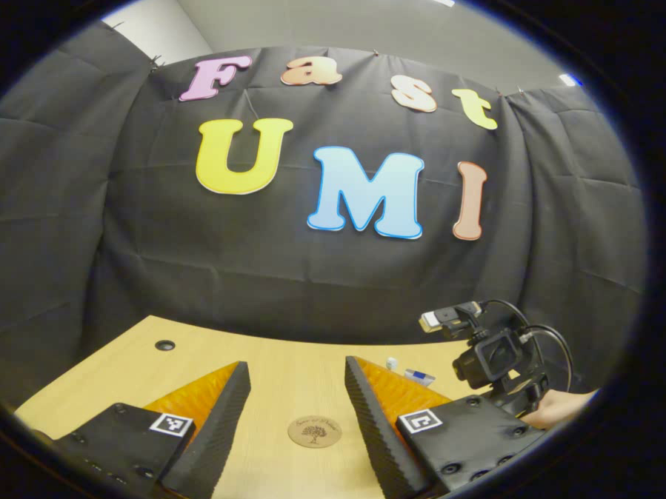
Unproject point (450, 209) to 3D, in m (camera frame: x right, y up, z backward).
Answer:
(0.485, 0.185, -0.873)

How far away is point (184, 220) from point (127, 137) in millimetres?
693

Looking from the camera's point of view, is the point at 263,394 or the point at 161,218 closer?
the point at 263,394

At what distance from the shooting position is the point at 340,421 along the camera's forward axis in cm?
37.4

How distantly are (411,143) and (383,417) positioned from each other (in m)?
1.048

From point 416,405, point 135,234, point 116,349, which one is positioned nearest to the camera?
point 416,405

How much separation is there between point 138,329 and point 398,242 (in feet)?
3.247

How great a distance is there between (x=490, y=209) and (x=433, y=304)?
0.520m

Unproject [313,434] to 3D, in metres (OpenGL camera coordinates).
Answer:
(-0.018, -0.408, -0.325)

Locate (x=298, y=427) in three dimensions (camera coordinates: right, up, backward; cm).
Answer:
(-5.1, -40.0, -34.0)

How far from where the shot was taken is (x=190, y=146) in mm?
783

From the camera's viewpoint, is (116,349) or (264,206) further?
(264,206)

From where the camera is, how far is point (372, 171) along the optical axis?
33.56 inches

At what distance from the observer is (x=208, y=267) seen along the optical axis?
0.798 m

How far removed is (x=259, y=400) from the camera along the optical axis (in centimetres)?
40.3

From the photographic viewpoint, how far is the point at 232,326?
0.812m

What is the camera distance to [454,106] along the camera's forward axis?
841 millimetres

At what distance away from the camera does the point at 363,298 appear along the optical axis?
863 mm

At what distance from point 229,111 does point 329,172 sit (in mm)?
565

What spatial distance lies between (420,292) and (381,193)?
0.461 metres

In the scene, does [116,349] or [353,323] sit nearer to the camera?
[116,349]

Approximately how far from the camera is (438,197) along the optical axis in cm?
87.6

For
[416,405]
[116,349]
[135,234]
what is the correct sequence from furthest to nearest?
[135,234] → [116,349] → [416,405]
